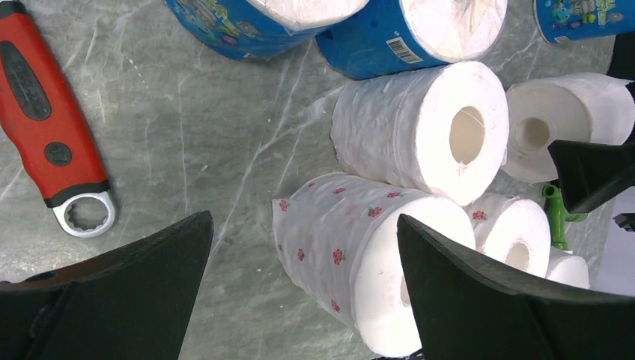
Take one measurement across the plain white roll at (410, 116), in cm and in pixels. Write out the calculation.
Physical span ≈ 13.9 cm
Edge pixels: (339, 96), (505, 143)
Span in the image = √((505 - 339)² + (143 - 96)²) = 173 px
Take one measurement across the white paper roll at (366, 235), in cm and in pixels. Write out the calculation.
Physical span ≈ 9.6 cm
Edge pixels: (327, 311), (393, 186)
Span in the image = √((393 - 327)² + (311 - 186)²) = 141 px
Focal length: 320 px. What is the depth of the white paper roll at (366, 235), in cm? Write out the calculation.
Depth = focal length · physical span / span in the image = 320 · 9.6 / 141 = 21.8 cm
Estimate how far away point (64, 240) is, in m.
0.20
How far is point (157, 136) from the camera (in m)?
0.22
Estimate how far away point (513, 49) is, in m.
0.41
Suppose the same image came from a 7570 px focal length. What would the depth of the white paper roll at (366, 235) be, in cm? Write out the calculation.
Depth = focal length · physical span / span in the image = 7570 · 9.6 / 141 = 515.4 cm
